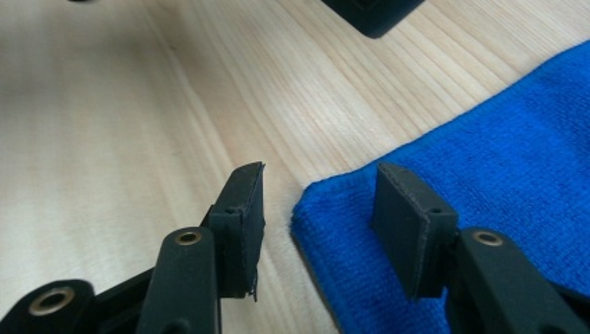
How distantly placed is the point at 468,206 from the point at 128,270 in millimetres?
128

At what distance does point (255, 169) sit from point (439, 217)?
0.168 feet

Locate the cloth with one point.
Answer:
(489, 159)

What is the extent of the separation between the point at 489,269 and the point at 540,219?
7.8 cm

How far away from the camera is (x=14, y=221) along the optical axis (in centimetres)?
11.7

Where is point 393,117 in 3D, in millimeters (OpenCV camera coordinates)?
(45, -22, 137)

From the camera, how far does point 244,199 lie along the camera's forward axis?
0.075m

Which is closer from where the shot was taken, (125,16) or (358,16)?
(358,16)

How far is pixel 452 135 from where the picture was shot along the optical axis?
130 mm

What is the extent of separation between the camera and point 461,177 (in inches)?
4.74

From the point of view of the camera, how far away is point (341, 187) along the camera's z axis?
120mm

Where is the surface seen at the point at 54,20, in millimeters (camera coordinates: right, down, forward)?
(-137, -84, 172)

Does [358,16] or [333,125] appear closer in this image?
[358,16]

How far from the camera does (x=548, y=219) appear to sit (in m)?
0.111

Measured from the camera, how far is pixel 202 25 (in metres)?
0.167

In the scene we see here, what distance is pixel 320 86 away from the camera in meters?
0.145

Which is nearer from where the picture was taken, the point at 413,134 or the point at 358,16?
the point at 358,16

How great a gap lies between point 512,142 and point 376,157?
0.190ft
